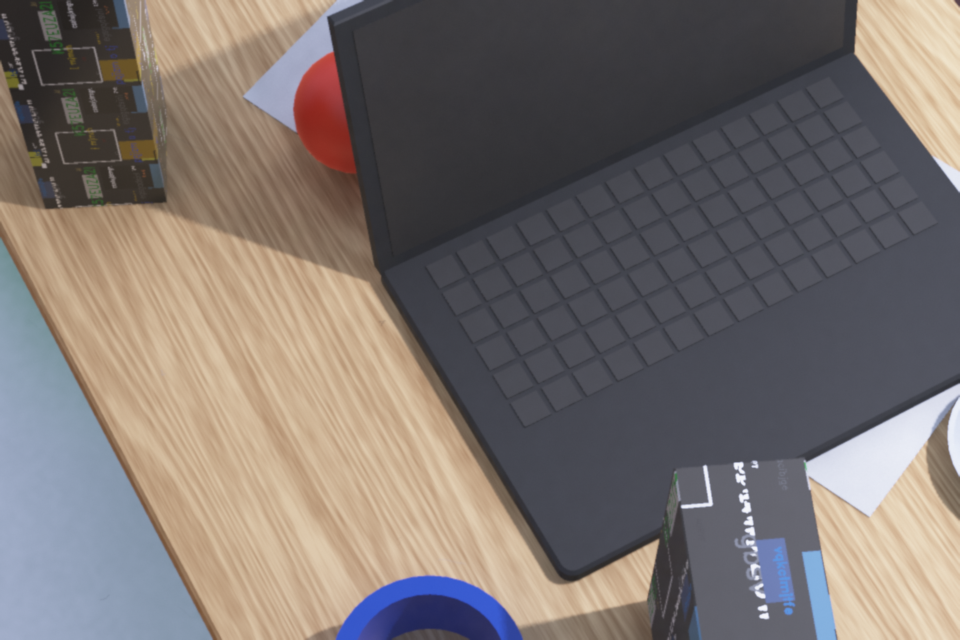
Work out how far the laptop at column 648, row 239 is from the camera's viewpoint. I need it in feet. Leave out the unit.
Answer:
4.1
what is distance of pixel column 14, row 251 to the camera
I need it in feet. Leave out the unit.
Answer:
4.2
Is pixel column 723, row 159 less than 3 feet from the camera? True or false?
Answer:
False
